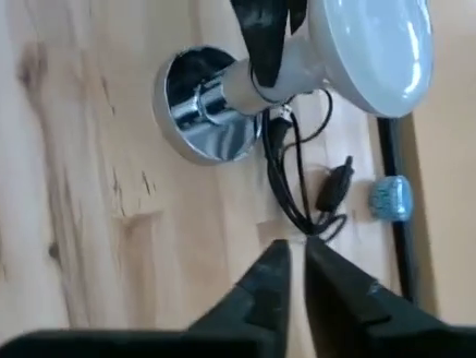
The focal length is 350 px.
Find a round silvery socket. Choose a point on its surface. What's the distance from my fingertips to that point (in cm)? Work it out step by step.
Where the fingertips would meet: pixel (301, 256), depth ≈ 10.9 cm
Round silvery socket: pixel (212, 134), depth ≈ 28.3 cm
Ahead = object depth − fingertip depth = 28.3 − 10.9 = 17.4 cm
Right of the fingertips ≈ -5.4 cm
Down from the fingertips ≈ -6.8 cm
Distance = √(ahead² + right² + down²) = √(17.4² + (-5.4)² + (-6.8)²) = 19.4 cm
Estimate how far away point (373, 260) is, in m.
0.460
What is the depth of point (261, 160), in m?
0.342
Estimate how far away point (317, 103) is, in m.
0.413
